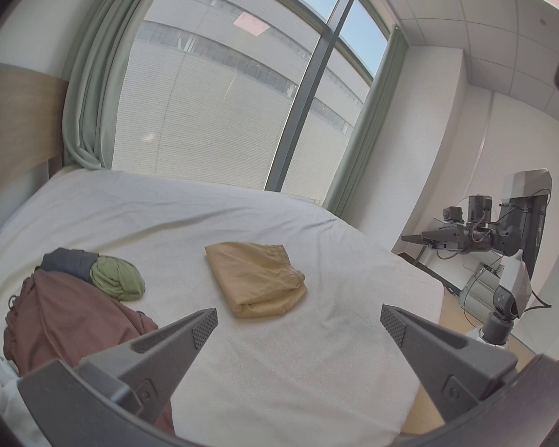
- 3D dist point (360, 226) to point (427, 134): 1.39m
- sensor-to-point (185, 89) distance: 0.91m
- point (415, 179) camera range: 1.58m
- lens-to-point (353, 170) distance: 1.91m
- d(point (415, 179), point (353, 170)): 0.72m
- lens-to-point (360, 226) distance: 2.06m
- est. distance point (185, 89) to point (341, 129): 1.51m
